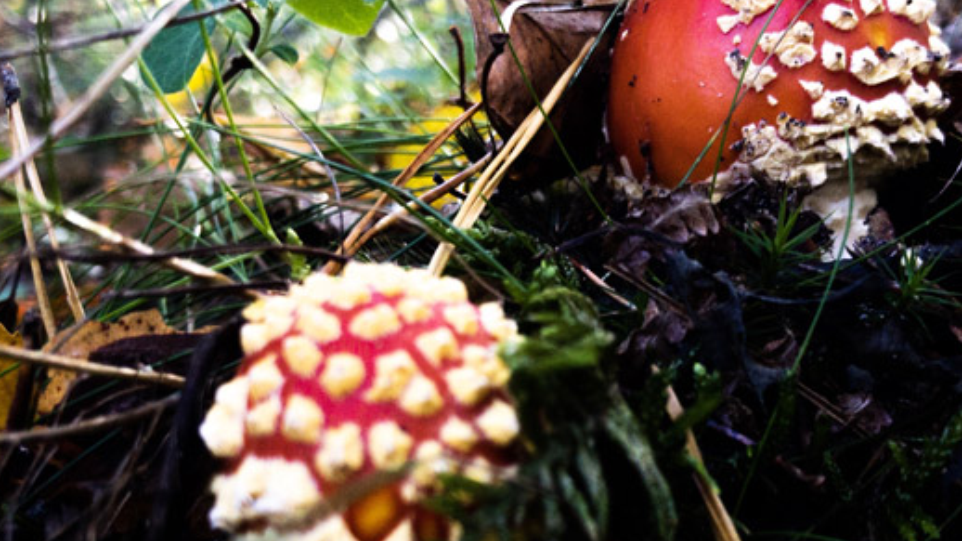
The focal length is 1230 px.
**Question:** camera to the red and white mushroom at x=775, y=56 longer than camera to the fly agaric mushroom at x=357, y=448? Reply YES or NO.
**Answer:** YES

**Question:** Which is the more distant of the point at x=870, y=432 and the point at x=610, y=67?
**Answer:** Of the two, the point at x=870, y=432 and the point at x=610, y=67, the farther is the point at x=610, y=67.

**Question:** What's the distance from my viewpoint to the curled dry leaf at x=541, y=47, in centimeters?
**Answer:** In camera coordinates, the curled dry leaf at x=541, y=47 has a depth of 24.9 centimetres.

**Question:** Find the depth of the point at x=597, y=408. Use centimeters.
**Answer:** The estimated depth of the point at x=597, y=408 from the camera is 17.3 centimetres.

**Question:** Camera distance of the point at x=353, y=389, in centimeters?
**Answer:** Measured from the camera, the point at x=353, y=389 is 16.3 centimetres away.

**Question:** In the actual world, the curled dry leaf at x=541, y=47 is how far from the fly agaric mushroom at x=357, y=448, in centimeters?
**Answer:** The fly agaric mushroom at x=357, y=448 lies at a distance from the curled dry leaf at x=541, y=47 of about 12.0 centimetres.

